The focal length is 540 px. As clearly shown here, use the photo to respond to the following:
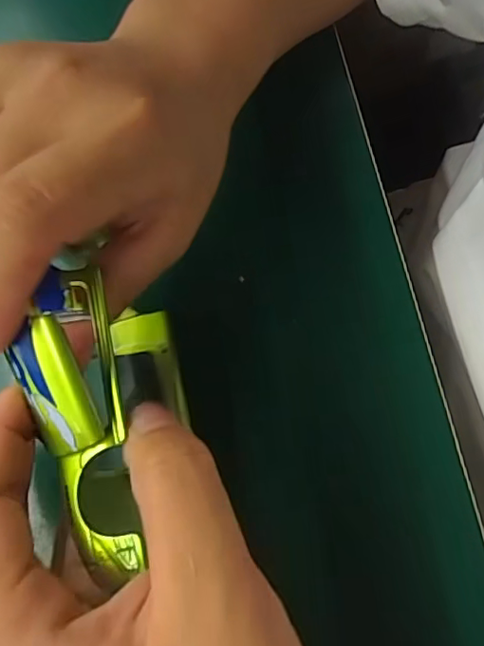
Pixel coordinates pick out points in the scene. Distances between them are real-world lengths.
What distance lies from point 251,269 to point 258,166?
91 millimetres

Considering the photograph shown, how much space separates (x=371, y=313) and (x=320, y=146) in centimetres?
15.1

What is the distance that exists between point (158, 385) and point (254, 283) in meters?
0.257

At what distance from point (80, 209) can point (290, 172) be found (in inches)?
11.24

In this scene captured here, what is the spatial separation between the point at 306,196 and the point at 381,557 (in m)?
0.288

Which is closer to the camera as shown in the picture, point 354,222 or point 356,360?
point 354,222

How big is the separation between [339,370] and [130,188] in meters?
0.361

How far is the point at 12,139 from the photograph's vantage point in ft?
0.428

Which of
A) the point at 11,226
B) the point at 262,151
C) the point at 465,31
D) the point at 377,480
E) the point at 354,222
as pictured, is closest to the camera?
the point at 11,226

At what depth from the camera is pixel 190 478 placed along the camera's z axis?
0.429 feet

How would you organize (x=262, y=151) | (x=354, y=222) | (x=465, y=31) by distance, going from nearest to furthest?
1. (x=465, y=31)
2. (x=262, y=151)
3. (x=354, y=222)

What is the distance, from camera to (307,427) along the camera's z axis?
1.553 feet

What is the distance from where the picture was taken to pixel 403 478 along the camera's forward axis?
0.453m

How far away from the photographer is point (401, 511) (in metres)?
0.445

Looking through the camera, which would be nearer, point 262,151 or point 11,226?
point 11,226

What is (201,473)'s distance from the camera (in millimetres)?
133

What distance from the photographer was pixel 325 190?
1.303 feet

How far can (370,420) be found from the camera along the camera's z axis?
0.465m

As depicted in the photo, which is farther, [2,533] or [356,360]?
[356,360]

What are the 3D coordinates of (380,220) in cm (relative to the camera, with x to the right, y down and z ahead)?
(10.7, -8.0, 41.1)

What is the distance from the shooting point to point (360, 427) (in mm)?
466

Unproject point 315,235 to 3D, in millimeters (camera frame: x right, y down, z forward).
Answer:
(59, -70, 423)

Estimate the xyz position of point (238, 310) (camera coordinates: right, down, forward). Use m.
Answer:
(-0.002, -0.012, 0.457)
